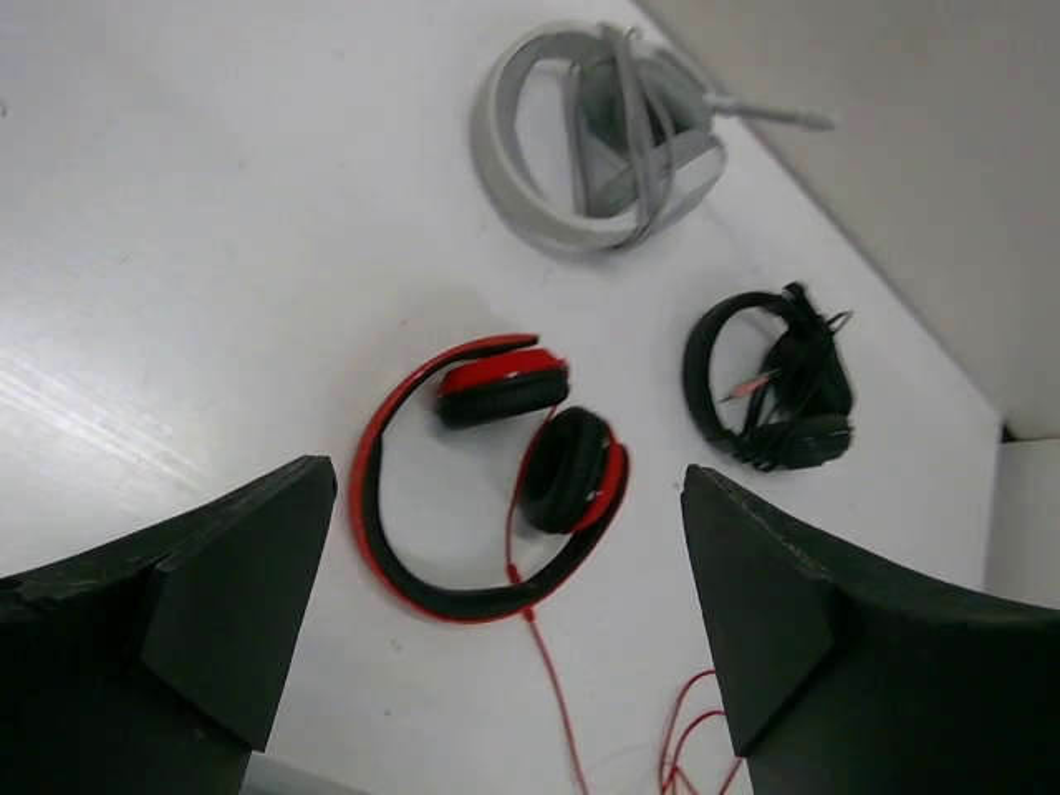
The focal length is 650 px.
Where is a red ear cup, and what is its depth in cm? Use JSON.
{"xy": [520, 381], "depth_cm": 39.8}
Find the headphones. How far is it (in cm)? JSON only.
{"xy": [804, 373], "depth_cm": 59.2}
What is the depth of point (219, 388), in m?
0.382
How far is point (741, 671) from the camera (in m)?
0.107
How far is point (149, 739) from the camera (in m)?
0.082
